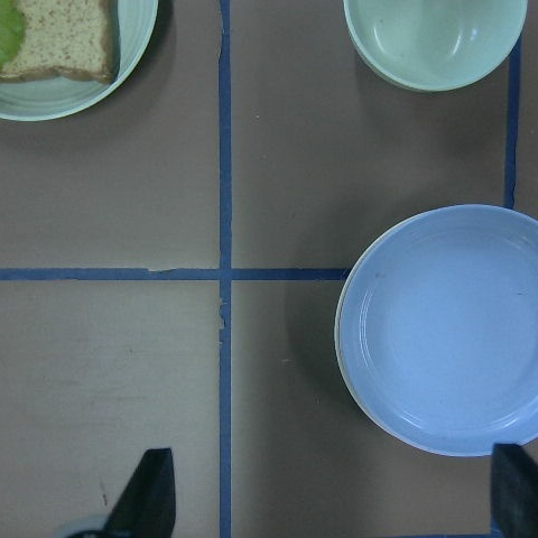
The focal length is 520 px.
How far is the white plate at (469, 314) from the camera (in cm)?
43.7
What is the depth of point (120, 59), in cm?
42.6
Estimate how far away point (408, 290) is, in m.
0.447
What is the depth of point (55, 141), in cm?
43.3
